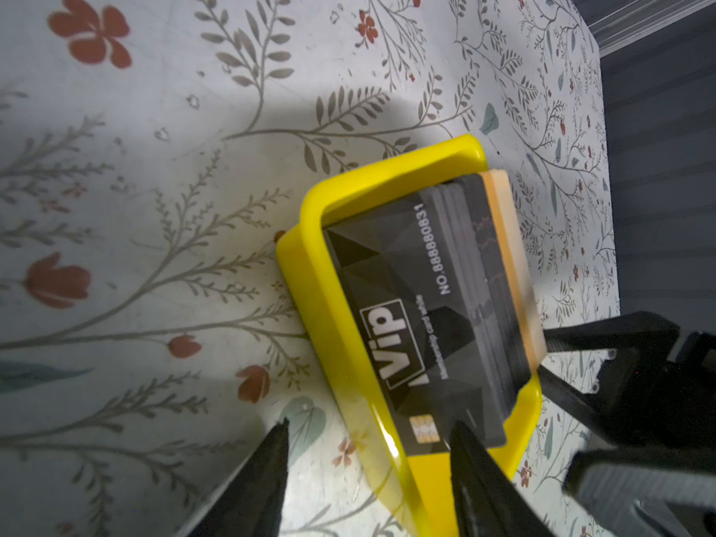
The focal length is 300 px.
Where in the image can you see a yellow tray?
[356, 185]

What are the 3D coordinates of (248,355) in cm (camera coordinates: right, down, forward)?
(-3.5, 2.7, 9.9)

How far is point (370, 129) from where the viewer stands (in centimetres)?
13.9

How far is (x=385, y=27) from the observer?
149 millimetres

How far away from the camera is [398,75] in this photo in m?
0.15

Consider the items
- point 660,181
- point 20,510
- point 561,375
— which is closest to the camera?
point 20,510

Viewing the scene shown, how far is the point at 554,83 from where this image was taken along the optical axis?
0.31m

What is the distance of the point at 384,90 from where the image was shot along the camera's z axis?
14.6 centimetres

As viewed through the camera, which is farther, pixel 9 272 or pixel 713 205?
pixel 713 205

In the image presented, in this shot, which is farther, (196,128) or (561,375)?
(561,375)

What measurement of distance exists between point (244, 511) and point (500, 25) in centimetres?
31.4

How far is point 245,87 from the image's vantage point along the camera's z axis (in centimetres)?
10.3

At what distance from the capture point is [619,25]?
45.0 centimetres

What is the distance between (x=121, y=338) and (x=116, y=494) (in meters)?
0.04

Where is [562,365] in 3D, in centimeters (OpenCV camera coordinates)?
(19.4, 8.6, 28.0)

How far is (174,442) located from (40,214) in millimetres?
63

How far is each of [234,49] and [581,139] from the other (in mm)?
423

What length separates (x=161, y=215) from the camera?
8.6cm
